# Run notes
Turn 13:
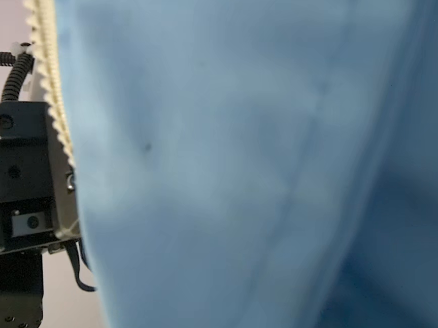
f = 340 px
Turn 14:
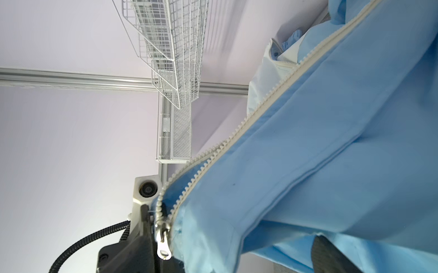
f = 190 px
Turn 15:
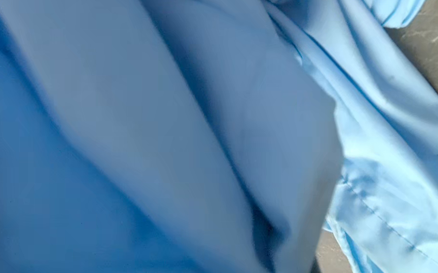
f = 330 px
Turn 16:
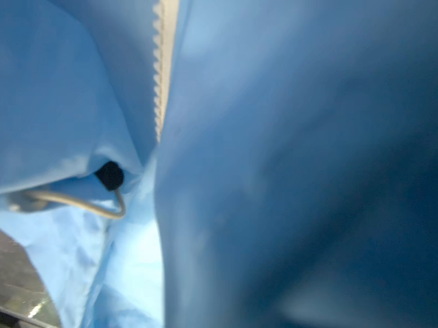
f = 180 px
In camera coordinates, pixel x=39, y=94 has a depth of 0.060 meters.
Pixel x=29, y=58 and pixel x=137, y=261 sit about 0.135 meters from each other.
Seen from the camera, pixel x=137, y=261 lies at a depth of 0.143 meters.
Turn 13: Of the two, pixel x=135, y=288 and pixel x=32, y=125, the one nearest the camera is pixel x=135, y=288.
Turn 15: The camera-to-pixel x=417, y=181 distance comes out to 0.146 meters.
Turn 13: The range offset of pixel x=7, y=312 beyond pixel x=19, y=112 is 0.079 meters.
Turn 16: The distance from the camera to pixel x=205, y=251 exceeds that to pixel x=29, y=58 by 0.042 meters.
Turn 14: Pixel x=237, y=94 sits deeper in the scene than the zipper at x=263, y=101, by 0.658 meters.
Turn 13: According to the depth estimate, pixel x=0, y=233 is 0.147 meters from the camera.
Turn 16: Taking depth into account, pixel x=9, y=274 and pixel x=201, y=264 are 0.256 meters apart.
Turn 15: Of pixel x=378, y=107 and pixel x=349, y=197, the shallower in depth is pixel x=378, y=107.
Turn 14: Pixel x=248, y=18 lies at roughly 0.453 meters from the camera.
